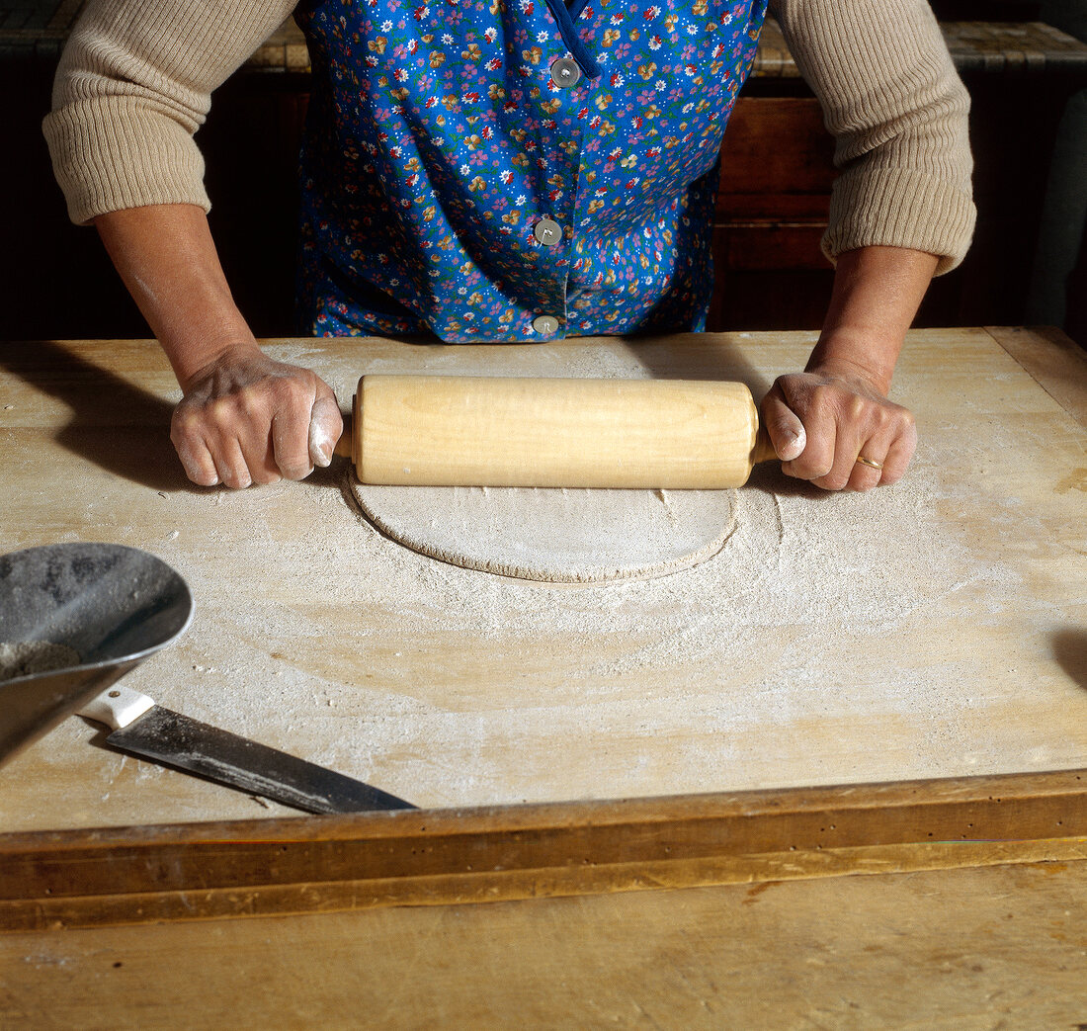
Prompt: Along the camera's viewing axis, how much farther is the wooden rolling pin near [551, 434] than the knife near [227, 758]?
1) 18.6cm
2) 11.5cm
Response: 1

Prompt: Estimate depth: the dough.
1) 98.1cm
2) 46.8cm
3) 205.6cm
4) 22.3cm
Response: 1

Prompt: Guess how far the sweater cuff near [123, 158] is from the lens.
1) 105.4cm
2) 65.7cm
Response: 1

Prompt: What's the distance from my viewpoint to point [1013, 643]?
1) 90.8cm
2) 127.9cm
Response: 1

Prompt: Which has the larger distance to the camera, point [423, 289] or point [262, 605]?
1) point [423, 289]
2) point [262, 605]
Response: 1

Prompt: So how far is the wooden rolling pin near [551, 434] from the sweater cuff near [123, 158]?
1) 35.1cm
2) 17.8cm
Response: 1

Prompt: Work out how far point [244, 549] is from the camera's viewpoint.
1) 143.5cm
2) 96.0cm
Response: 2

